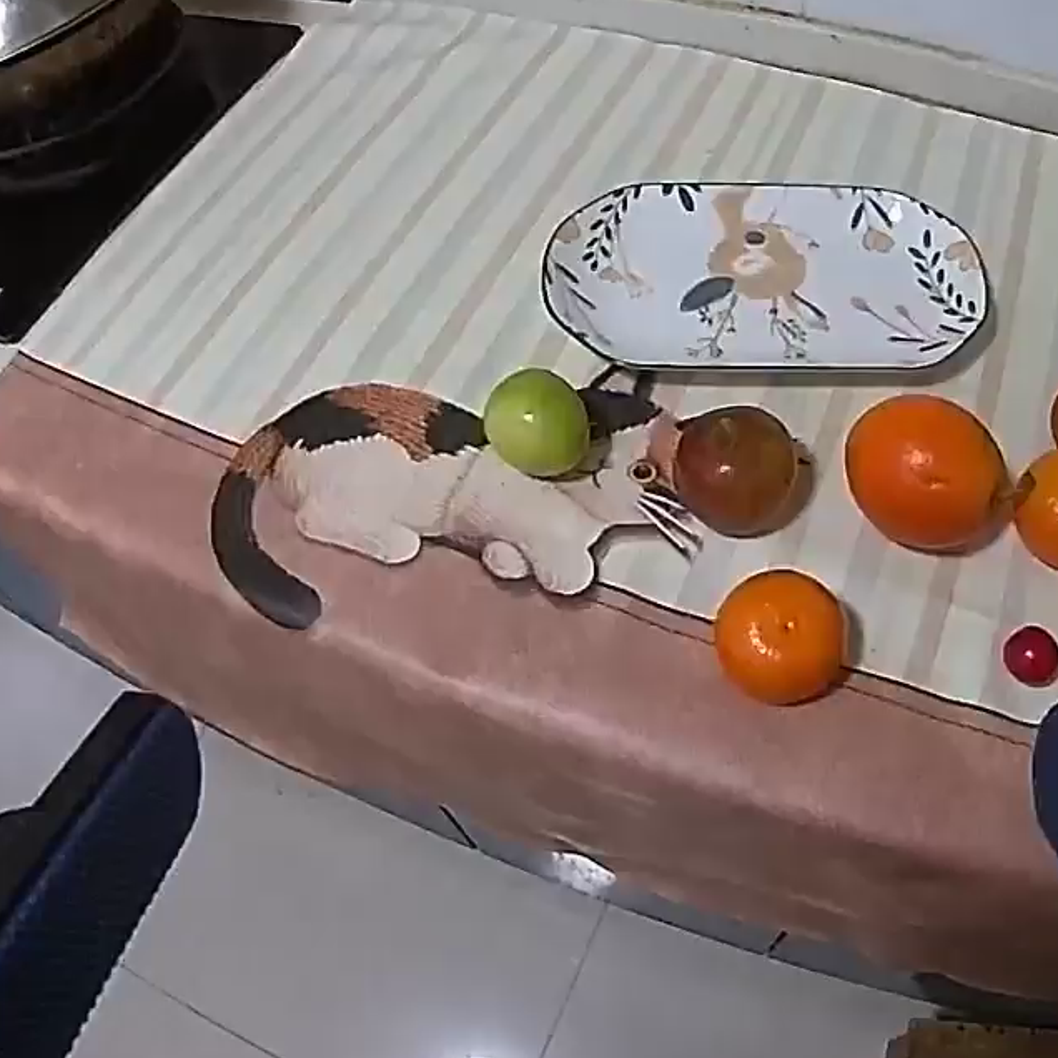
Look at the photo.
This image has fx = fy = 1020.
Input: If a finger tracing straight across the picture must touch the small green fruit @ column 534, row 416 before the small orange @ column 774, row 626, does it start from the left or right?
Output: Left.
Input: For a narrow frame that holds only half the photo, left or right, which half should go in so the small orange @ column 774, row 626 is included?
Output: Right.
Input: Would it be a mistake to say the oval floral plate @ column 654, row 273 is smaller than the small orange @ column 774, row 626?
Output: Yes.
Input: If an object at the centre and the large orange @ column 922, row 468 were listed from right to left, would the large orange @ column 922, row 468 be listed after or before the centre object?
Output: Before.
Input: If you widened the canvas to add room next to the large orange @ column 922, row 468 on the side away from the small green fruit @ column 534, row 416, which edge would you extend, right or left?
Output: Right.
